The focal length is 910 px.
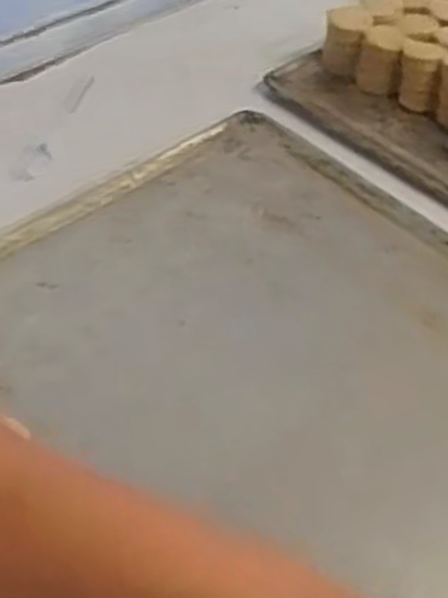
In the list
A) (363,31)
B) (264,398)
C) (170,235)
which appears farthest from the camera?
(363,31)

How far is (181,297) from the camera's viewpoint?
49.9 cm

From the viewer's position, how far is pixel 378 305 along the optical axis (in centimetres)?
48.2

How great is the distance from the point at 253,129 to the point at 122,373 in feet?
0.635

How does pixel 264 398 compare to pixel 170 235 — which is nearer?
pixel 264 398

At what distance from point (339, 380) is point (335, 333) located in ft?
0.090

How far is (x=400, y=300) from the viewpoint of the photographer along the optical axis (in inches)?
19.01

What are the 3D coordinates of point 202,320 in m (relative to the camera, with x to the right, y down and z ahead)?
(-0.011, 0.010, 0.488)

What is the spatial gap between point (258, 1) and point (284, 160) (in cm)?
22.9

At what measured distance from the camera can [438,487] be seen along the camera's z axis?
41.5cm

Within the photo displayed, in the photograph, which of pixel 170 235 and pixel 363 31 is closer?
pixel 170 235

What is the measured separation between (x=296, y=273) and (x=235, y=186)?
78 millimetres

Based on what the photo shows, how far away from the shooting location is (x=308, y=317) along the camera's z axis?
48.3 centimetres

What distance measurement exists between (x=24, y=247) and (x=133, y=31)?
0.799ft

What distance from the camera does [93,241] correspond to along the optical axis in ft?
1.704

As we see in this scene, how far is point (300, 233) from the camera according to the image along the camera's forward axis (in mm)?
521

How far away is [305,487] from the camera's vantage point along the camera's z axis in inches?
16.68

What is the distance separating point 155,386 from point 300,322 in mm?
81

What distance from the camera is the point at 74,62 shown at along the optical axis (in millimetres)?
646

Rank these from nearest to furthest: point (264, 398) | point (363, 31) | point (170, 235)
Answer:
point (264, 398) → point (170, 235) → point (363, 31)

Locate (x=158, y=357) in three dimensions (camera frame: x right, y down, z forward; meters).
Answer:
(-0.033, 0.028, 0.474)

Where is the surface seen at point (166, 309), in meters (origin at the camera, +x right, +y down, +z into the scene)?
(-0.030, 0.005, 0.493)
